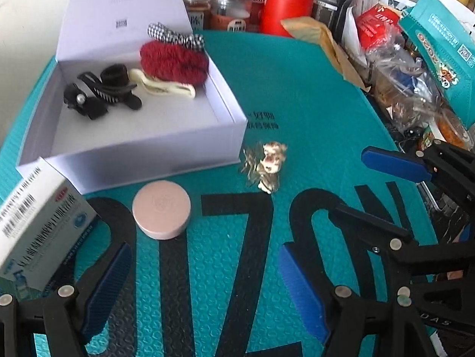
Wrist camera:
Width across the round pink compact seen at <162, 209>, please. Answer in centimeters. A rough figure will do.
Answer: Maybe 5 cm.
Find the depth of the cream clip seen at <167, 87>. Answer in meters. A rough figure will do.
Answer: Maybe 0.30 m.
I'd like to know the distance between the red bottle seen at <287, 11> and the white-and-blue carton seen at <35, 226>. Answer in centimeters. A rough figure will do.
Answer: It comes to 52 cm.
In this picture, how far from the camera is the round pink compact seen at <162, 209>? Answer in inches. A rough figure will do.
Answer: Close to 8 in.
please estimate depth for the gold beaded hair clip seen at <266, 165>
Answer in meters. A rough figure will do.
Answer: Estimated at 0.21 m.
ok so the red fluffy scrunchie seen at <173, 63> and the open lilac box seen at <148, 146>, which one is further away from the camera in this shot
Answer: The red fluffy scrunchie lies farther out.
